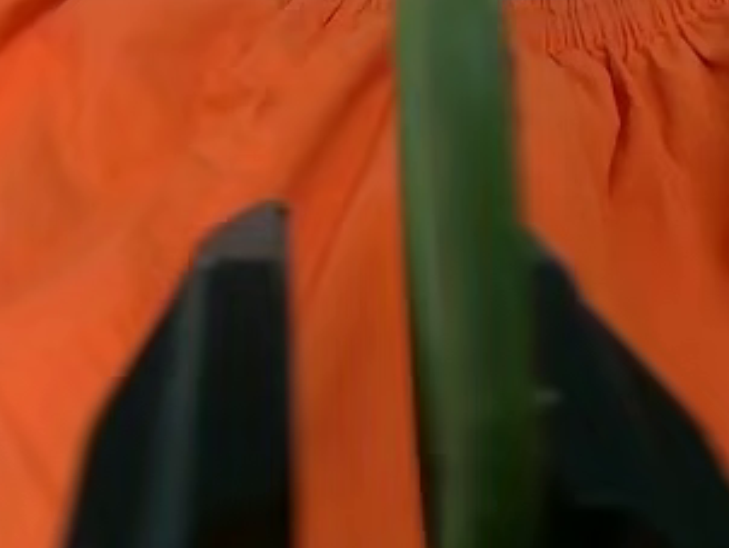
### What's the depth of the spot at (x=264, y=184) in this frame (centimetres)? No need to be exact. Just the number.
21

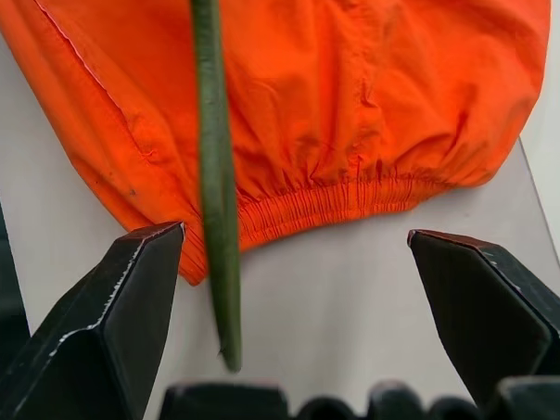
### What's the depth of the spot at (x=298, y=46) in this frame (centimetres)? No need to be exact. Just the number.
21

